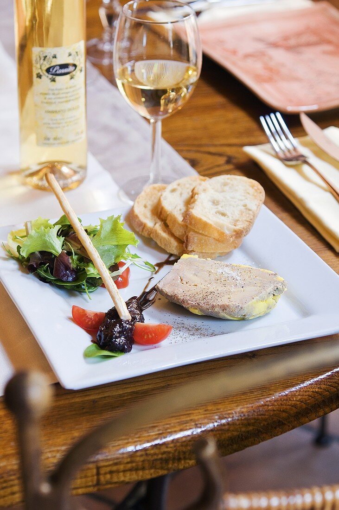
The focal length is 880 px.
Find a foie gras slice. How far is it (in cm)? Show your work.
Position in the image: (221, 289)
Edge pixels: (159, 281), (280, 295)
Size in the image = √((280 − 159)² + (295 − 281)²) = 122 px
True size ≈ 9.4 cm
Distance from the camera = focal length × true size / size in the image = 880 × 9.4 / 122 = 67.8 cm
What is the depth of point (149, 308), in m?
0.690
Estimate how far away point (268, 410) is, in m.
0.607
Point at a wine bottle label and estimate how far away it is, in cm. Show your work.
Position in the image: (60, 93)
Edge pixels: (60, 47), (60, 144)
Size in the image = 144 − 47 = 97 px
True size ≈ 9.1 cm
Distance from the camera = focal length × true size / size in the image = 880 × 9.1 / 97 = 82.6 cm
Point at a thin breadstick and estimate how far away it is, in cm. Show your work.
Position in the image: (88, 247)
Edge pixels: (47, 172), (129, 320)
Size in the image = √((129 − 47)² + (320 − 172)²) = 169 px
True size ≈ 13.1 cm
Distance from the camera = focal length × true size / size in the image = 880 × 13.1 / 169 = 68.2 cm
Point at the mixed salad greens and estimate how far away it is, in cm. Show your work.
Position in the image: (70, 253)
Edge pixels: (5, 248), (153, 265)
Size in the image = √((153 − 5)² + (265 − 248)²) = 149 px
True size ≈ 11.8 cm
Distance from the camera = focal length × true size / size in the image = 880 × 11.8 / 149 = 69.7 cm
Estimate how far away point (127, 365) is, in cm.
61.1
